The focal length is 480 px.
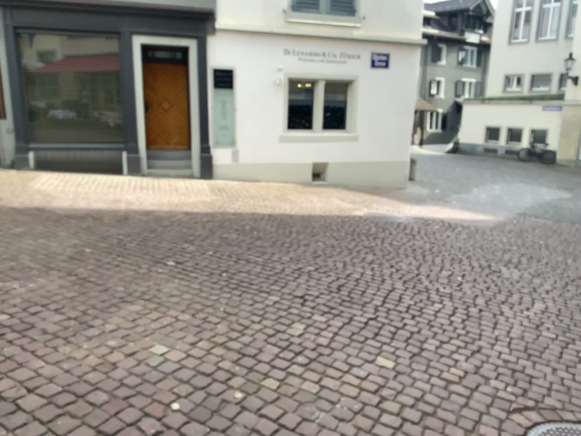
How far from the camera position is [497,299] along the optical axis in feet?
14.2

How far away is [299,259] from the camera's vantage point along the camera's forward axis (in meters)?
4.96

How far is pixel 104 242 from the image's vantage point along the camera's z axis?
493cm

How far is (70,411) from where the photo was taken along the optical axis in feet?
6.90

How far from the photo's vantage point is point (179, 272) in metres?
4.16

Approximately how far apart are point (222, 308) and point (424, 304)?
1.74 meters

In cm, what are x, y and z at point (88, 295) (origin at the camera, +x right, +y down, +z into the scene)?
(-143, 56, 344)

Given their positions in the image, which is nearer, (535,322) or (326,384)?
(326,384)

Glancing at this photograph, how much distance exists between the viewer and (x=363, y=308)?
3766 millimetres

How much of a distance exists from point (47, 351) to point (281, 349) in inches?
51.4

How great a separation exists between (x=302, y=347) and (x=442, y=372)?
34.0 inches

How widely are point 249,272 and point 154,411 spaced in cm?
222

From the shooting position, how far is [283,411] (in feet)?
7.51

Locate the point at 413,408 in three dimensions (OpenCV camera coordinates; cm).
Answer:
(66, 98, 245)

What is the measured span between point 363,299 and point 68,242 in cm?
302

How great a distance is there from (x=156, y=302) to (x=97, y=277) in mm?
738

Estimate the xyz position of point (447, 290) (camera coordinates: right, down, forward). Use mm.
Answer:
(1517, 680, 4469)

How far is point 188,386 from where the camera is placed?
7.90ft

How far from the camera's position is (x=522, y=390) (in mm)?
2744
